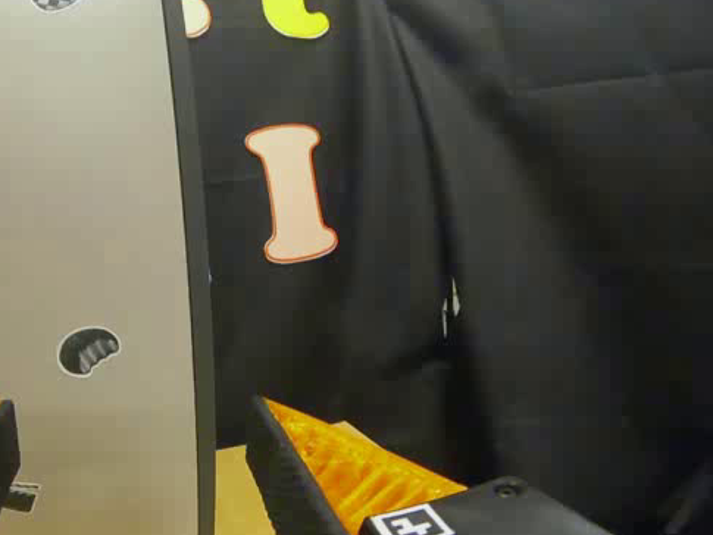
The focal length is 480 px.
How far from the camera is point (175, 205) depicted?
0.309m

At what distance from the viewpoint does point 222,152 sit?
1026 millimetres

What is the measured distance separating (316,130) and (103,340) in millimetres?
871

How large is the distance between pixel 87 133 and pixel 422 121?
75.4 cm

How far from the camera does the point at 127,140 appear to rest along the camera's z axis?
0.284 m

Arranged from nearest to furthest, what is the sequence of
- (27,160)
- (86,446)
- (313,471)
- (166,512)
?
(313,471), (27,160), (86,446), (166,512)

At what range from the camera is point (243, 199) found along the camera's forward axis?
1075 mm

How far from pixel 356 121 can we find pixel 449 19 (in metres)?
0.337

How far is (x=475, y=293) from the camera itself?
882mm

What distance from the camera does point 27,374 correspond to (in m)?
0.274

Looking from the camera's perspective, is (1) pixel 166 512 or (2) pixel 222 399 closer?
(1) pixel 166 512

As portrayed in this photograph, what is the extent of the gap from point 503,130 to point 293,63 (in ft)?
1.740

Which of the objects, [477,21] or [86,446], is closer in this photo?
[86,446]

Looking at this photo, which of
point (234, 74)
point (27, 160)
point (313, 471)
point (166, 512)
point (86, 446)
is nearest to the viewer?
point (313, 471)

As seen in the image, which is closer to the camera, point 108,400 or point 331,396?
point 108,400

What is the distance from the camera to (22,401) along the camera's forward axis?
27.5 cm

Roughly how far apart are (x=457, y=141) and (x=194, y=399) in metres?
0.720

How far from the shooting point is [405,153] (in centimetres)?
94.4

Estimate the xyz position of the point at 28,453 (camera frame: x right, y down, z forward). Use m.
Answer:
(-0.237, 0.183, 0.284)

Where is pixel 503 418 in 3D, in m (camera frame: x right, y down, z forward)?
(0.319, 0.321, 0.855)

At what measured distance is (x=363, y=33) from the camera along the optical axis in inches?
37.77

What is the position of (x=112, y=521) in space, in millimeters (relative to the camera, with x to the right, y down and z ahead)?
(-185, 276, 338)

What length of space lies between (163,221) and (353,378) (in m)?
0.808
